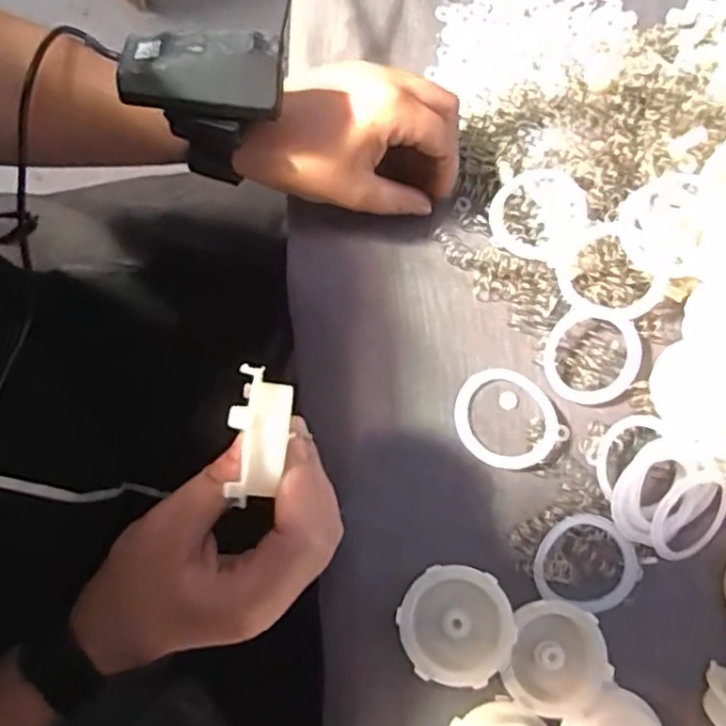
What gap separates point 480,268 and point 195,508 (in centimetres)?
20.8

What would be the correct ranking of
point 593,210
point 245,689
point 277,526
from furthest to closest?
point 245,689, point 593,210, point 277,526

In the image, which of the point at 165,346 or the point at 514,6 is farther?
the point at 165,346

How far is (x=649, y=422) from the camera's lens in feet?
1.173

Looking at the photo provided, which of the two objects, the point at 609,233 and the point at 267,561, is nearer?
the point at 267,561

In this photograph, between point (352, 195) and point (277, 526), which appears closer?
point (277, 526)

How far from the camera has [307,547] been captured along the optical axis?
0.796 feet

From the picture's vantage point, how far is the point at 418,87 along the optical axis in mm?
334

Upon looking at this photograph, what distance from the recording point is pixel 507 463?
35.3 centimetres

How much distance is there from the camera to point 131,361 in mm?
453

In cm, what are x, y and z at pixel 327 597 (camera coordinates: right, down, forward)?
(-1.9, 12.5, 35.4)

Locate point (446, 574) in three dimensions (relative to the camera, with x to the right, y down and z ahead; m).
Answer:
(0.042, 0.105, 0.332)

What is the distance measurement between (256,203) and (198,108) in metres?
0.255

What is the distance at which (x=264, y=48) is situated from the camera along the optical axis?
10.97 inches

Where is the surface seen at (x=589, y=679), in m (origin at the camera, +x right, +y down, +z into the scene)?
(0.113, 0.159, 0.333)

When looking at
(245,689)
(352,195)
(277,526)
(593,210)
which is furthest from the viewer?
(245,689)

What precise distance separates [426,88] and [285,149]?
0.265 ft

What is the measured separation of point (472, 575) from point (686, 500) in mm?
125

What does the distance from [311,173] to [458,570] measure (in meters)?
0.210

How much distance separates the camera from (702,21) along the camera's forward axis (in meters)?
0.418

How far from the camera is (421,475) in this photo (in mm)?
353

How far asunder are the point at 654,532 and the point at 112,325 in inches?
14.18

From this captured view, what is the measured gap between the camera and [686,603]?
0.365 metres
